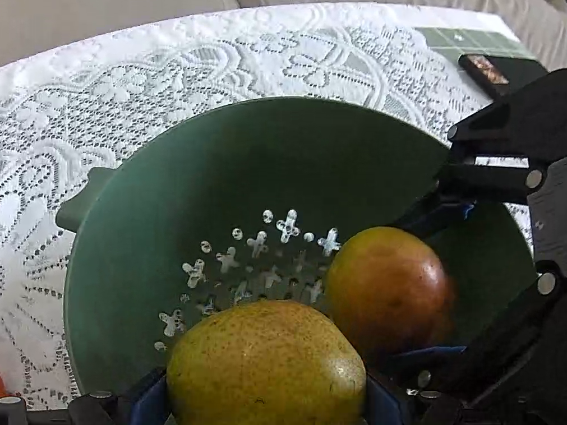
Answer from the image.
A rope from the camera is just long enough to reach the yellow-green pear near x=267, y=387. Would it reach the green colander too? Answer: no
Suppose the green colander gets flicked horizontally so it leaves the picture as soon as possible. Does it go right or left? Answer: left
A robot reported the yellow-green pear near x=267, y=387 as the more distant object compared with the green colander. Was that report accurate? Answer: no
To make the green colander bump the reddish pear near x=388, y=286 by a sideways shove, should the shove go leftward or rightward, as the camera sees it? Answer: rightward
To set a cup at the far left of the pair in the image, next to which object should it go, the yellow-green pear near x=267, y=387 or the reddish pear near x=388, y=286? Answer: the yellow-green pear
